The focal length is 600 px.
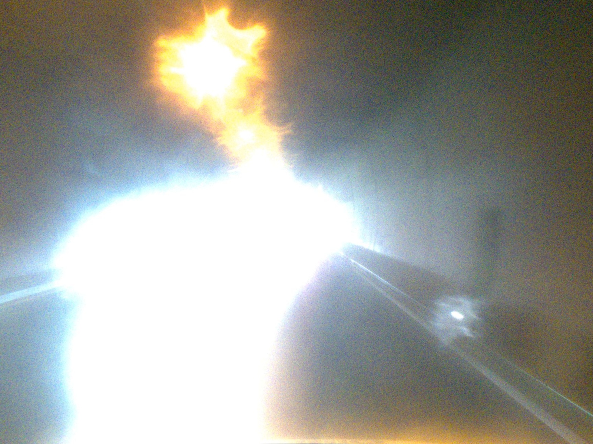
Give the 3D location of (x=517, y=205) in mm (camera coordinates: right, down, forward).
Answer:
(3747, -264, 10089)

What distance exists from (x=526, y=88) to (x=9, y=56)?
10072 mm

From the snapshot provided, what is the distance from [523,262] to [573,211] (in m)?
1.81

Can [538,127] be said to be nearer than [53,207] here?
Yes

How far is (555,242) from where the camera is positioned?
8.84 metres

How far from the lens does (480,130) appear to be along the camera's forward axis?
11743mm

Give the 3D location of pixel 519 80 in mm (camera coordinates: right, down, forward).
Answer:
(3589, -2173, 9582)

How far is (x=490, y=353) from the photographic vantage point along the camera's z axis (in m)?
6.65

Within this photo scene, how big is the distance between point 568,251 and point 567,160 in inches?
46.5

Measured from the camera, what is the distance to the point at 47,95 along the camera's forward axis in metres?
14.7

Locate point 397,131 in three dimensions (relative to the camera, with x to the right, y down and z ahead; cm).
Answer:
(330, -281, 1941)

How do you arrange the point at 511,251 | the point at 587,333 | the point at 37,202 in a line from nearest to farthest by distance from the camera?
the point at 587,333, the point at 511,251, the point at 37,202

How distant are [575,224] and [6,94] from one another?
11.5m

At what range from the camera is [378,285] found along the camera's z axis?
1429 centimetres

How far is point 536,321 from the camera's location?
26.9ft

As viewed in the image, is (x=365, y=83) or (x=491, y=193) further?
(x=365, y=83)

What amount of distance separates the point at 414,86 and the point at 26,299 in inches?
396

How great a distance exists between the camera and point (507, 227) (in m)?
10.4

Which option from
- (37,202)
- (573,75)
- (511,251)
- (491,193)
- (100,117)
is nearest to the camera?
(573,75)

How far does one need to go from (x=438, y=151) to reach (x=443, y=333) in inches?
317

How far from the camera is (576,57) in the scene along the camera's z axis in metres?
7.70

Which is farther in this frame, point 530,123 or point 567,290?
point 530,123

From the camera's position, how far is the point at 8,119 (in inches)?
537
